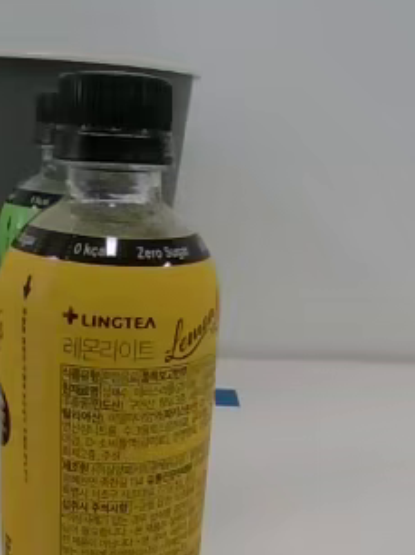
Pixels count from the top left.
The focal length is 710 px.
From this vantage point, how far off is the upright yellow-label black-capped plastic bottle at (102, 434)? Use inches. Round it. 7 inches
What's the depth of the yellow bottle at (106, 490) in this frame? Use inches. Round it. 7 inches
How far is it from point (252, 37) over to the yellow bottle at (106, 490)? Use inches. Round it. 19 inches
The upright yellow-label black-capped plastic bottle at (102, 434) from point (203, 263), distance? Use inches. Round it. 2 inches
